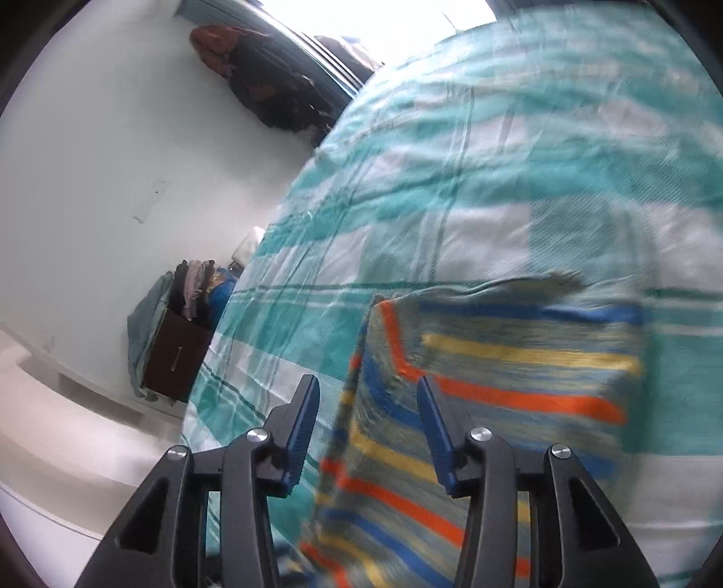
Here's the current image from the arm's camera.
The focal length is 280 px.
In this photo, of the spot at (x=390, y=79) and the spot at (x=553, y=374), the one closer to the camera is the spot at (x=553, y=374).
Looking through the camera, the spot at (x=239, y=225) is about 1.776 m away.
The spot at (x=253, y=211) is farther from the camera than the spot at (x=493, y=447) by 1.773 m.
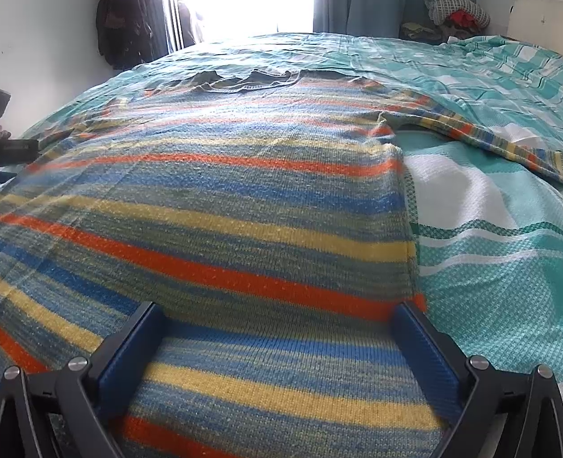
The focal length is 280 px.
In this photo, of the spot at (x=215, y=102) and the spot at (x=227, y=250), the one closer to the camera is the spot at (x=227, y=250).
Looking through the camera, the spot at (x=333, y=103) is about 0.274 m away.
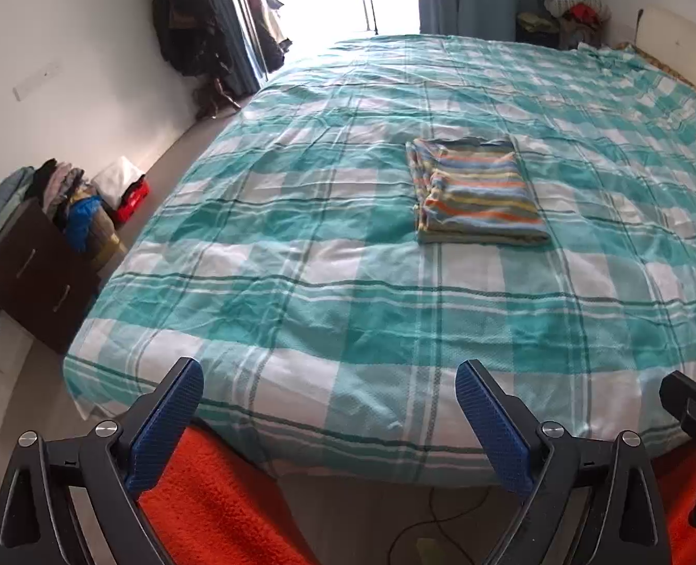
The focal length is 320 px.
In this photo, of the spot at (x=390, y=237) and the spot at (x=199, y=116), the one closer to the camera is the spot at (x=390, y=237).
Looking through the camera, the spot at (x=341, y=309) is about 0.348 m away.
